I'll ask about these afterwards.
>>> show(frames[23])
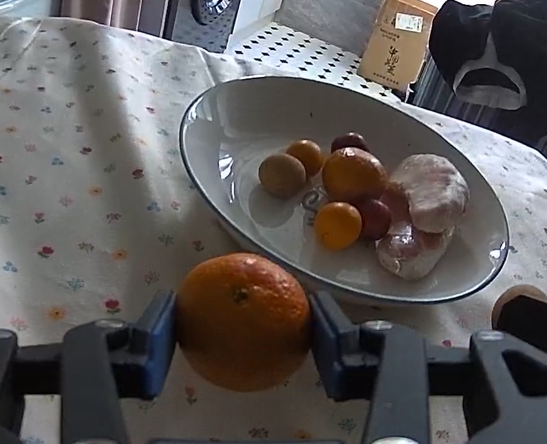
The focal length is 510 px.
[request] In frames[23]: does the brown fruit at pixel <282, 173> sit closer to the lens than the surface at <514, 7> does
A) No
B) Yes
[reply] B
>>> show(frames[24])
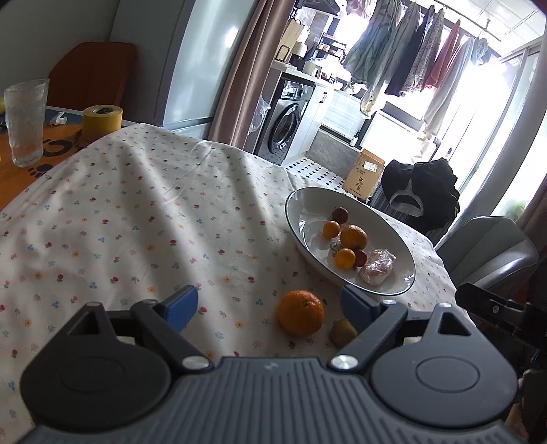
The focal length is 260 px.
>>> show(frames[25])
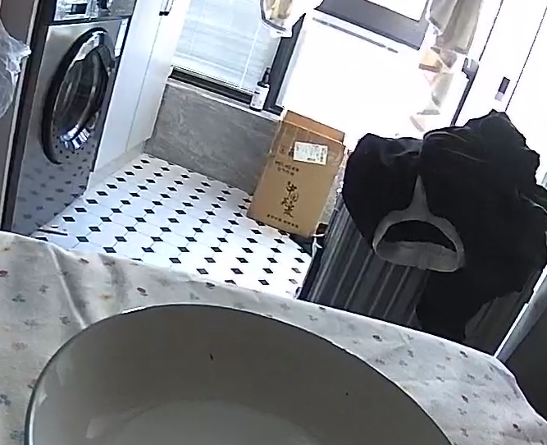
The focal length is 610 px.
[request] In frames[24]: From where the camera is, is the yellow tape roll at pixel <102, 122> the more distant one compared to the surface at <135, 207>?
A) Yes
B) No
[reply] A
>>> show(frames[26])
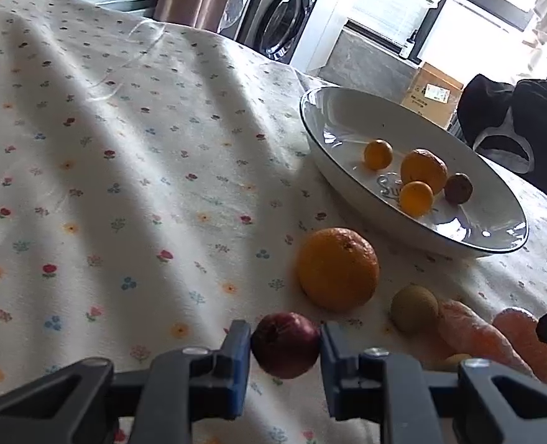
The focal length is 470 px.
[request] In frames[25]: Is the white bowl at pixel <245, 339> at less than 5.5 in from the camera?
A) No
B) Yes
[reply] A
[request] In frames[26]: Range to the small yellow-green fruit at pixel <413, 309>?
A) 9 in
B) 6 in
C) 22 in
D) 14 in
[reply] A
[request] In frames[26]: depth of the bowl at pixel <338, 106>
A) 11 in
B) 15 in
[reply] B
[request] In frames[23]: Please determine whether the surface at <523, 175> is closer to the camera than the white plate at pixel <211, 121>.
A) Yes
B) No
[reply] B
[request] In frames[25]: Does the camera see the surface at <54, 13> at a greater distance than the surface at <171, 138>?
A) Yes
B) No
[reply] B
